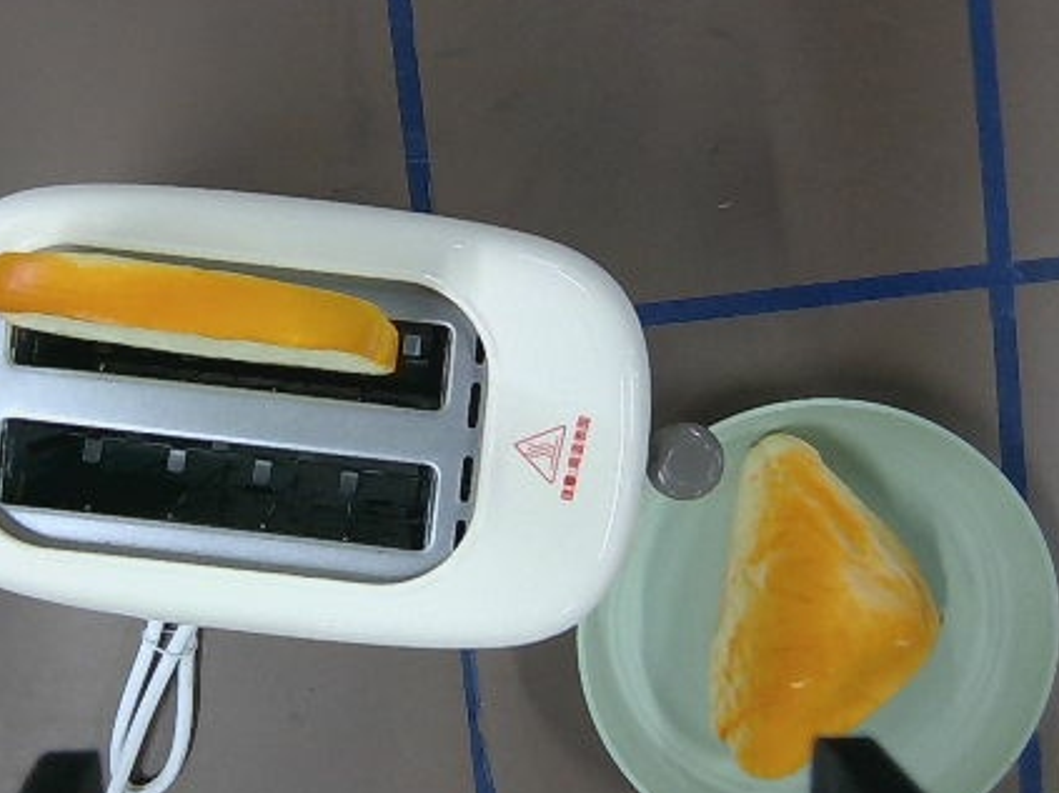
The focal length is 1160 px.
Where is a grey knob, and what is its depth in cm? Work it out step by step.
Position in the image: (684, 464)
Endpoints: (687, 424), (687, 499)
Size in the image = 499 − 424 = 75 px
Real size ≈ 2.4 cm
Depth = focal length × real size ÷ size in the image = 1160 × 2.4 ÷ 75 = 37.1 cm
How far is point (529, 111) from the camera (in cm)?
49.2
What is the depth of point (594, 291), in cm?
33.4
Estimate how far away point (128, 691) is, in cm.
51.5
